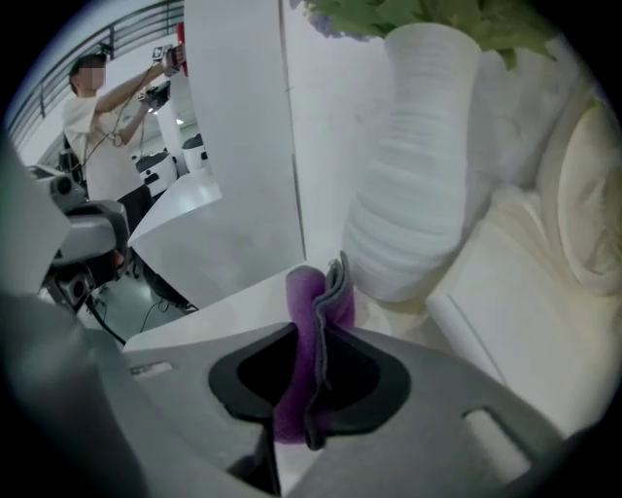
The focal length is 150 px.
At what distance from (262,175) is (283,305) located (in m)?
0.42

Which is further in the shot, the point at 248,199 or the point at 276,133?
the point at 248,199

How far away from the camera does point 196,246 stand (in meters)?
0.43

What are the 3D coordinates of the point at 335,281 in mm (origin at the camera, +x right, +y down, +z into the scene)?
(19, 25, 115)

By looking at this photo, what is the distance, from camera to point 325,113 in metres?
0.24

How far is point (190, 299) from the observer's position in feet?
1.70

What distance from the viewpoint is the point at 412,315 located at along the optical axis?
0.12 metres

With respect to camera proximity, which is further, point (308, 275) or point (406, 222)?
point (308, 275)

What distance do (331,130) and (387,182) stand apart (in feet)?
0.87

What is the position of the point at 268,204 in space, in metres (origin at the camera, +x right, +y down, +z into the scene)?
(-0.152, -0.157, 0.490)

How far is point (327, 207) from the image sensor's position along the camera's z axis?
386 mm

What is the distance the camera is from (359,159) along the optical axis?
0.753ft

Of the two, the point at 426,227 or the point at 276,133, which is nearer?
the point at 426,227

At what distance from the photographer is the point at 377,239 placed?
97mm

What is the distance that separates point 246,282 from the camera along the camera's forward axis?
2.113ft

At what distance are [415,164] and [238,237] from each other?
1.782 ft

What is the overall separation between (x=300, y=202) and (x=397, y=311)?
1.627 feet
